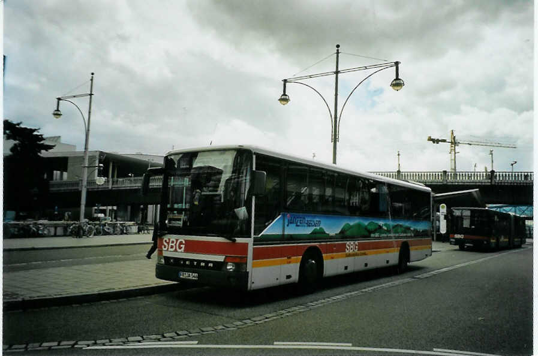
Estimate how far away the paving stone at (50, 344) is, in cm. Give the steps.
Edge pixels: (40, 345), (58, 343)
Actual span ≈ 20.7 cm
Span in the image = √((58 − 40)² + (345 − 343)²) = 18 px
Focal length ≈ 450 px
Distance from the camera = focal length × actual span / span in the image = 450 × 20.7 / 18 = 517.5 cm
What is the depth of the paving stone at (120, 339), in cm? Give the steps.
Edge pixels: (111, 340), (127, 339)
Actual span ≈ 19.4 cm
Span in the image = √((127 − 111)² + (340 − 339)²) = 16 px
Distance from the camera = focal length × actual span / span in the image = 450 × 19.4 / 16 = 545.6 cm
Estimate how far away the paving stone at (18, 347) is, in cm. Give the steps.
Edge pixels: (10, 347), (25, 347)
Actual span ≈ 17.7 cm
Span in the image = 25 − 10 = 15 px
Distance from the camera = focal length × actual span / span in the image = 450 × 17.7 / 15 = 531.0 cm
